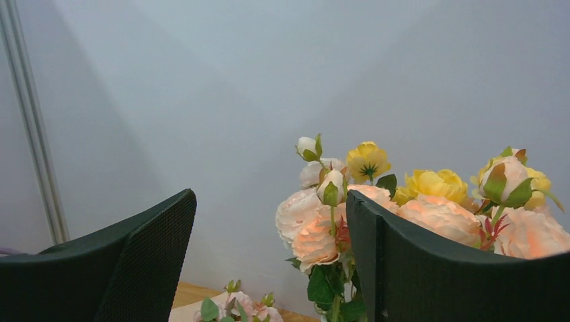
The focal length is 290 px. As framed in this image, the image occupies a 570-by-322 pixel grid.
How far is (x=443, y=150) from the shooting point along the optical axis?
0.49 meters

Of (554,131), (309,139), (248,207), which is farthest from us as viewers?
(248,207)

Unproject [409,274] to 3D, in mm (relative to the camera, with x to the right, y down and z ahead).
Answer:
(34, 31, 76)

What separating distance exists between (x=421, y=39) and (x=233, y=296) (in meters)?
0.65

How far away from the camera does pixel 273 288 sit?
26.79 inches

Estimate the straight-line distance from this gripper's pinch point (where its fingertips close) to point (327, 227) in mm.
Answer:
145

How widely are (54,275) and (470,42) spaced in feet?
1.77

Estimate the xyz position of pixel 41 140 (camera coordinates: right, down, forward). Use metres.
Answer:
(-0.658, -0.051, 0.780)

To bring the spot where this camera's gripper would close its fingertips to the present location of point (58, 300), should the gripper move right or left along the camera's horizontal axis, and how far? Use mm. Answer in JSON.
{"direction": "left", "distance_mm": 40}

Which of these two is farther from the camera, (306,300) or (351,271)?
(306,300)

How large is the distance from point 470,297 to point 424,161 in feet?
1.63

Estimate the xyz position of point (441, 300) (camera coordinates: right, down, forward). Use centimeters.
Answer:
(3.4, 3.0, 6.2)

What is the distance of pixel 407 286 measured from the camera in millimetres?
77

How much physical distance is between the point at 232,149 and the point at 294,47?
0.788 feet

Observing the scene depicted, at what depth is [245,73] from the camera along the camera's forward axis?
1.849ft

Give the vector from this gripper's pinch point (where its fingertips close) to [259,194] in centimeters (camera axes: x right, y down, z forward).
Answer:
(-4.3, 5.8, 47.6)

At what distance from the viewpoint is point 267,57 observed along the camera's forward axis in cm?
54.2

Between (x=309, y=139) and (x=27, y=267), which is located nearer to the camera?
(x=27, y=267)

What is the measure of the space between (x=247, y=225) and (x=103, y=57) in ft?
1.68

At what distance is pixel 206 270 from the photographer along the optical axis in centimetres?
73.3

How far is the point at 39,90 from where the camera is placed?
746mm

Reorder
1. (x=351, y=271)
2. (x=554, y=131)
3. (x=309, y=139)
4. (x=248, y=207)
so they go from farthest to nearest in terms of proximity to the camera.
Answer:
(x=248, y=207)
(x=554, y=131)
(x=309, y=139)
(x=351, y=271)

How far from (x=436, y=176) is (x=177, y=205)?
25.7 cm

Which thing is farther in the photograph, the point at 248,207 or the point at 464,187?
the point at 248,207

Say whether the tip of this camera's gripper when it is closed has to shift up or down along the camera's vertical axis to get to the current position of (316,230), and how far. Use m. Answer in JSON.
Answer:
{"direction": "down", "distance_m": 0.050}

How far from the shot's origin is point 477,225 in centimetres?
22.9

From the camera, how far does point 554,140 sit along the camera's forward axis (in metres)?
0.44
